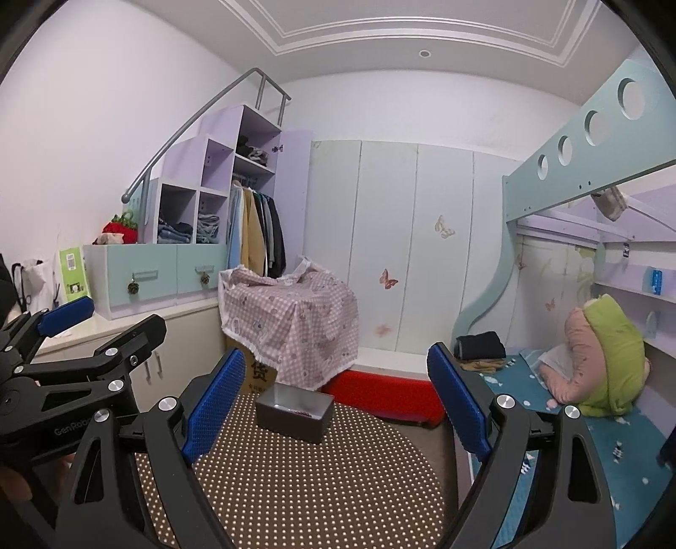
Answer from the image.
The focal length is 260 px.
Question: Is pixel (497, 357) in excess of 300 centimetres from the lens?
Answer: no

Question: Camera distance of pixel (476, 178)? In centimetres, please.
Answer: 149.4

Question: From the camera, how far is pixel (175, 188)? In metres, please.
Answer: 1.045

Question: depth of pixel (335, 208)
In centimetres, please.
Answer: 182.5

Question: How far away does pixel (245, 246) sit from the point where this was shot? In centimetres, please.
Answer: 145.0

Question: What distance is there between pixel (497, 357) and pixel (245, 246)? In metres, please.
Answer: 1.643

